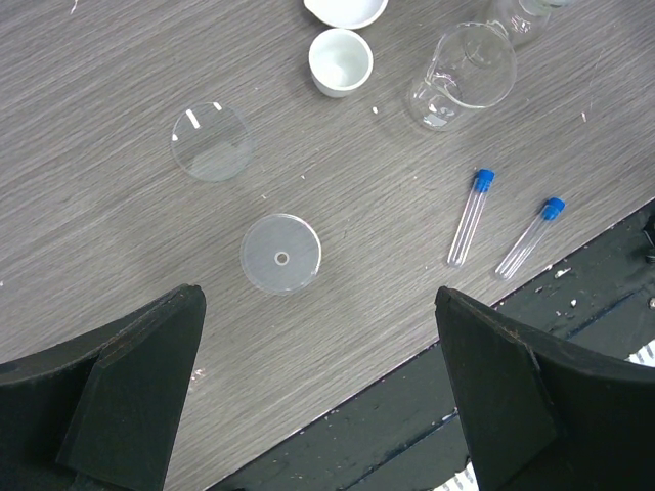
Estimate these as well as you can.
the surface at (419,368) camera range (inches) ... 13
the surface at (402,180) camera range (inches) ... 13
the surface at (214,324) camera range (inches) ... 12
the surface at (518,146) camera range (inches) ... 13
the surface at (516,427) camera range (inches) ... 3
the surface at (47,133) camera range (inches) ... 12
